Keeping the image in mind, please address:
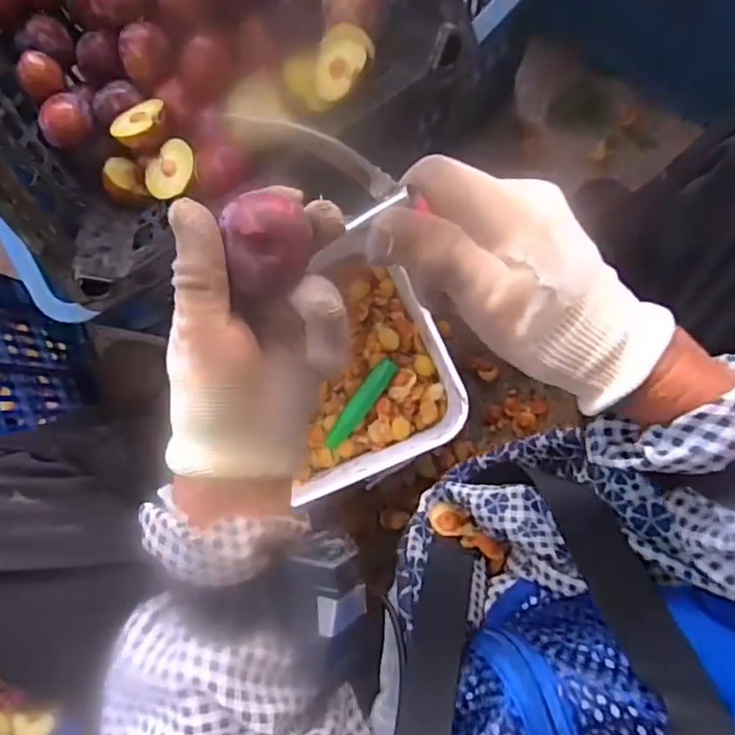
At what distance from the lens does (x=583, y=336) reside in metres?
0.262

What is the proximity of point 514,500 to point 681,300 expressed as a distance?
16.1 cm

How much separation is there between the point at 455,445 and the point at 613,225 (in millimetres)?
358

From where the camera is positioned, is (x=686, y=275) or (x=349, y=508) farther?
(x=349, y=508)

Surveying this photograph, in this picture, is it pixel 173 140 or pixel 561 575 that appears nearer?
pixel 561 575

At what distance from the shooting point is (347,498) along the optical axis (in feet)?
1.830

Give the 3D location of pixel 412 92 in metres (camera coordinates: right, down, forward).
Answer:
(0.030, -0.197, 0.441)

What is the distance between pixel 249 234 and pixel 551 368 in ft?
0.473

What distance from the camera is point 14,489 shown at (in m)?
0.352

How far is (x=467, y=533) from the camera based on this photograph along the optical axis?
458 millimetres

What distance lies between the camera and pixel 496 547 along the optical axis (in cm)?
45.5

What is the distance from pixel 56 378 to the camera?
70.0cm

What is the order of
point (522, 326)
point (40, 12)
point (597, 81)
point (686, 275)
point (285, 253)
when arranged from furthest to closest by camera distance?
point (597, 81) → point (40, 12) → point (686, 275) → point (285, 253) → point (522, 326)

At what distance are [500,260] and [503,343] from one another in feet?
0.118

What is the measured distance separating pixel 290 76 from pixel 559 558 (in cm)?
40.0

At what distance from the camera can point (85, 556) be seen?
35.4cm

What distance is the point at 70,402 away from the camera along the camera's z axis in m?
0.709

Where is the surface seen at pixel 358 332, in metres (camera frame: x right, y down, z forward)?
(-0.013, -0.037, 0.643)

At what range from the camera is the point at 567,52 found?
2.437ft

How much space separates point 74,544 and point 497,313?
0.273 metres

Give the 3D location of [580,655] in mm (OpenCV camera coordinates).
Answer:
(113, 156, 356)

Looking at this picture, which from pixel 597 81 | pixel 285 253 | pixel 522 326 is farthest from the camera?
pixel 597 81

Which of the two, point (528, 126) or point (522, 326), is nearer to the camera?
point (522, 326)
